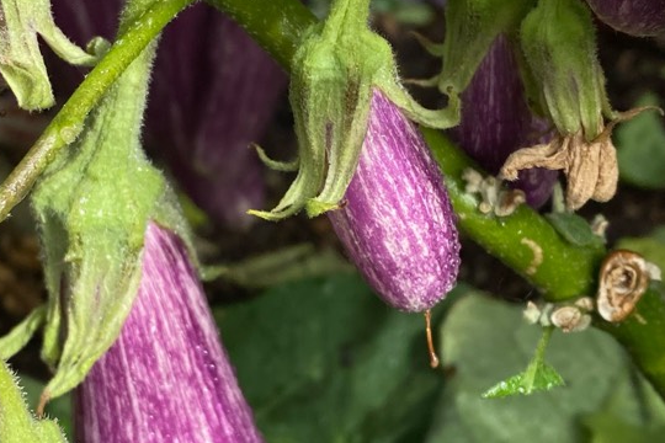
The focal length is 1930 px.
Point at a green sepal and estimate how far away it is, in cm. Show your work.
Position in the image: (95, 230)
Edge pixels: (65, 390), (147, 51)
Size in the image = √((147 - 65)² + (390 - 51)²) = 349 px
Real size ≈ 5.3 cm
Distance = focal length · real size / size in the image = 1930 · 5.3 / 349 = 29.3 cm
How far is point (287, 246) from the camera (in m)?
0.50
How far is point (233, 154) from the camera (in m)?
0.49
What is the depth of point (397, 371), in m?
0.43
